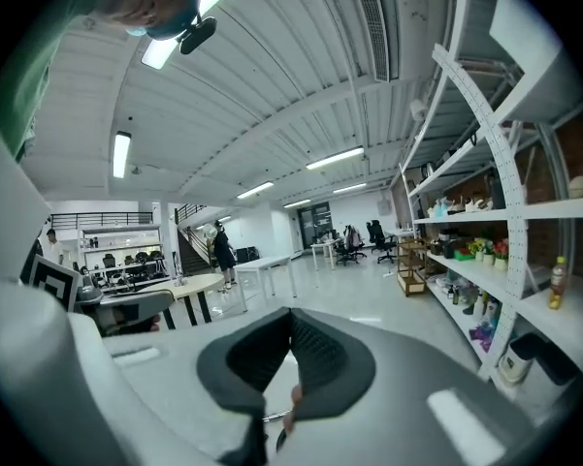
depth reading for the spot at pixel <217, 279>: 1.43 metres
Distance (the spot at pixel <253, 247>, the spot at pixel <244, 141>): 4.16 metres
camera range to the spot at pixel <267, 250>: 5.42 metres
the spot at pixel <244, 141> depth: 2.10 metres
